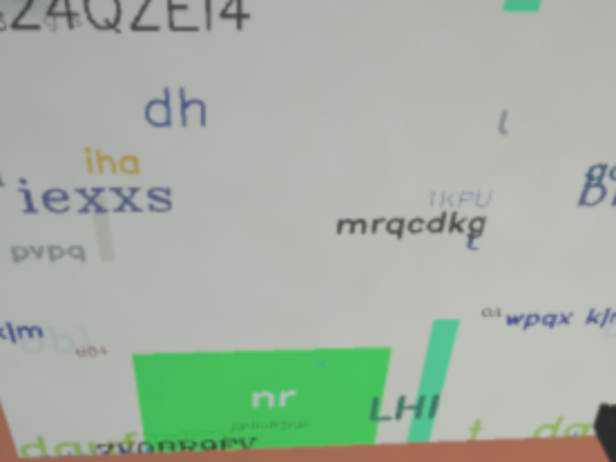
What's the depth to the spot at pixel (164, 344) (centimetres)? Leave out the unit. 19.2
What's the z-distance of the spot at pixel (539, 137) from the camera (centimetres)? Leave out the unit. 16.6
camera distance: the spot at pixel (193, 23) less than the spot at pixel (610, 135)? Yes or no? Yes.
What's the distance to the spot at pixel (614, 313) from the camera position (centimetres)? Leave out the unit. 20.1
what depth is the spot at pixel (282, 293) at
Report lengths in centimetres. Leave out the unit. 18.5
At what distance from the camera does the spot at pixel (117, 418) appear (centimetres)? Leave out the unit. 20.7
